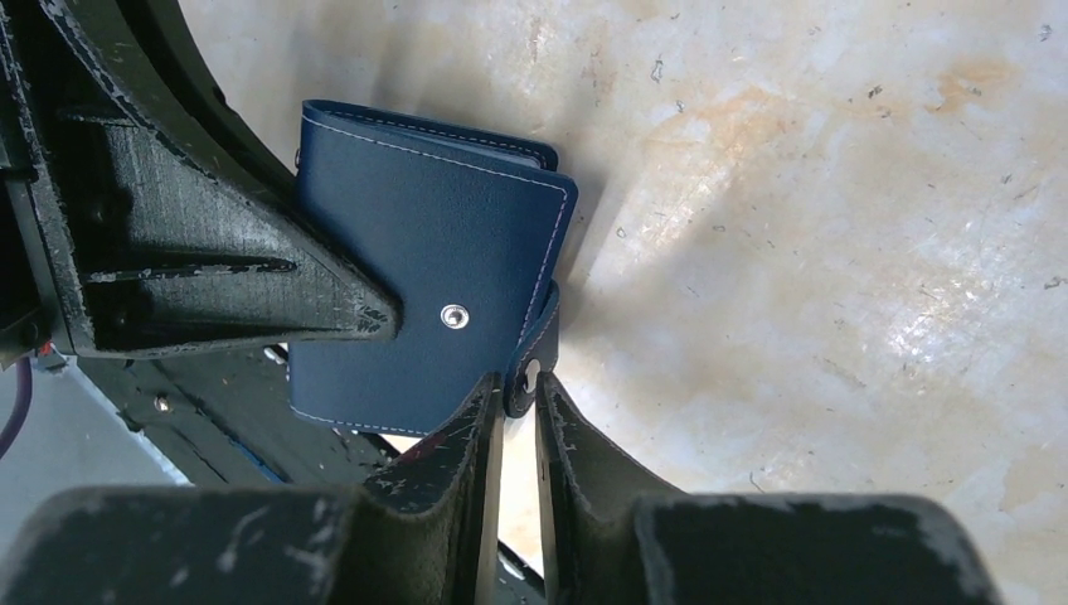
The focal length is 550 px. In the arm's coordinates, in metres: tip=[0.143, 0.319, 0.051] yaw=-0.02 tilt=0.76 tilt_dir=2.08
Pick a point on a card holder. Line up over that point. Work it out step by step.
Card holder: pixel (442, 198)
Spot straight below the gripper: (568, 346)
Offset right in the picture ≈ -0.026 m
Offset up in the picture ≈ 0.048 m
Picture right, in the arm's axes = (cos(yaw), sin(yaw)) = (cos(-0.02), sin(-0.02)) = (1.000, -0.020)
Picture up, in the arm's axes = (-sin(yaw), cos(yaw)) = (0.020, 1.000)
Move = offset right · picture right + offset up · picture up = -0.026 · (1.000, -0.020) + 0.048 · (0.020, 1.000) = (-0.025, 0.049) m
Target = tip + move = (0.143, 0.319) + (-0.025, 0.049) = (0.118, 0.368) m
Distance to move = √((-0.025)² + 0.049²) = 0.055 m
Lined up to begin with (within 0.02 m)? 0.055 ≥ 0.02, so no
